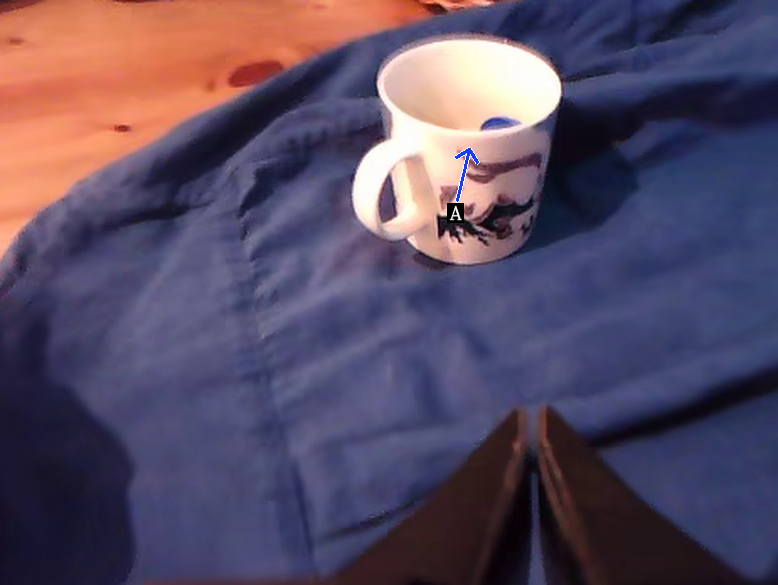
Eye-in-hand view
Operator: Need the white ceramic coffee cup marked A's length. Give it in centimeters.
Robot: 11.1 cm
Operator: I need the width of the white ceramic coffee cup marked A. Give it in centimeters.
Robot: 7.4 cm
